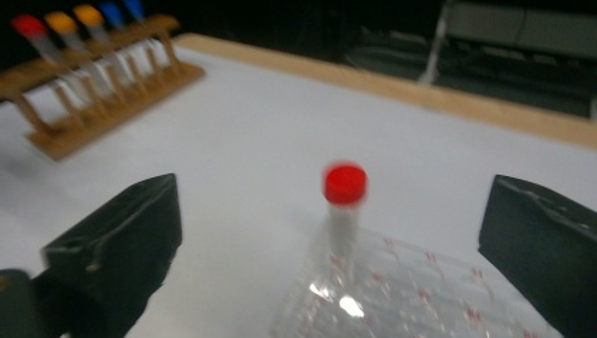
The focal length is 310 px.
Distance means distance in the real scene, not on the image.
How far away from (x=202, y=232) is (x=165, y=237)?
210 millimetres

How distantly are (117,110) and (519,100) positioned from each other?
1.726 meters

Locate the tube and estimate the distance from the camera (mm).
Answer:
(346, 185), 141 mm

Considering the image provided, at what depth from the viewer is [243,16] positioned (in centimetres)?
149.5

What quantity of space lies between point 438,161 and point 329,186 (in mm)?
232

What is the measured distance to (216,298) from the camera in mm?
233

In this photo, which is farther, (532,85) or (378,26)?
(378,26)

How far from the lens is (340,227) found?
0.159m

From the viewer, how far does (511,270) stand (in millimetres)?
79

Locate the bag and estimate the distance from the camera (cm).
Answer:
[394,297], 22.7 cm

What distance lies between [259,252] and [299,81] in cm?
29.4

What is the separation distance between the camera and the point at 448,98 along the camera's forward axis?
452 millimetres

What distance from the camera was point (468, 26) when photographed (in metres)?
1.462

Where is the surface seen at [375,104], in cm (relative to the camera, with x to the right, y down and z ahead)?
(10.4, -8.7, 41.6)

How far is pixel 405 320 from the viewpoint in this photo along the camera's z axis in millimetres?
210

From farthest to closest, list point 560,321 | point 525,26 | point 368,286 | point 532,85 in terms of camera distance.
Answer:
point 532,85 → point 525,26 → point 368,286 → point 560,321

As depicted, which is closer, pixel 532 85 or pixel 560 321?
pixel 560 321

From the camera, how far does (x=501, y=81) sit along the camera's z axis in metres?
1.631

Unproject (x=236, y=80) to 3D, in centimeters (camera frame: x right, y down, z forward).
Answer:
(-9.6, -13.9, 48.2)

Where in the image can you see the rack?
[104, 77]
